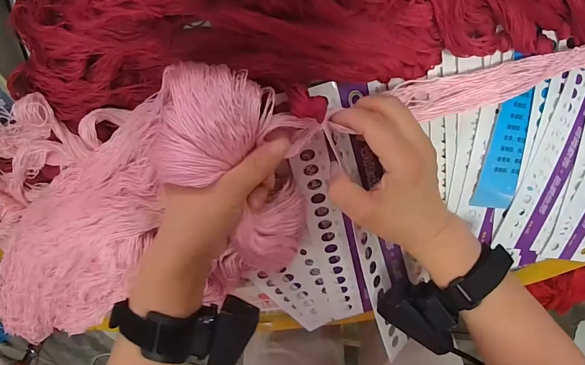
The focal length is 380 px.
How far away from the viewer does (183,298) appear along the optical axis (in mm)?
245

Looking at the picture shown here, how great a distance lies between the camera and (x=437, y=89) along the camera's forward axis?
0.254 meters

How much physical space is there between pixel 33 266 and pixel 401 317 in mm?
381

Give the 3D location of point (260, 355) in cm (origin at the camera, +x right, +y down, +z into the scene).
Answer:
(-4.9, 25.2, 51.6)

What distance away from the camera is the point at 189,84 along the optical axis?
23.4 centimetres

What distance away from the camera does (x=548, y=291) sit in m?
0.547

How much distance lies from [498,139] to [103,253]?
0.358 meters

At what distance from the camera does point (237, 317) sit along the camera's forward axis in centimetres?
26.7

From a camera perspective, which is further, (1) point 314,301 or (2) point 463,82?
(1) point 314,301

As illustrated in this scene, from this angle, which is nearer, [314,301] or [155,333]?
[155,333]

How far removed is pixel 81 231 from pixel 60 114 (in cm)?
10.9

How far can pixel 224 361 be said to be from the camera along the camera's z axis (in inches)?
10.50

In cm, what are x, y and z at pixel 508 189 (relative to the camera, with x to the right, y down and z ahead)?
(19.1, 0.9, 30.1)

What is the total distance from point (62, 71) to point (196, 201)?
0.151 m

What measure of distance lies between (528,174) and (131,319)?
13.40 inches

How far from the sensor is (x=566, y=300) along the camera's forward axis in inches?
21.60

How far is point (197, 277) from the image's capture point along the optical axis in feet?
0.818

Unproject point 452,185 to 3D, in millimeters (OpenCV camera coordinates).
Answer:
(134, 4, 304)

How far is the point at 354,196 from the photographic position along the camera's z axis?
0.826ft

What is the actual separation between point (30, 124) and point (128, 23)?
0.117 meters
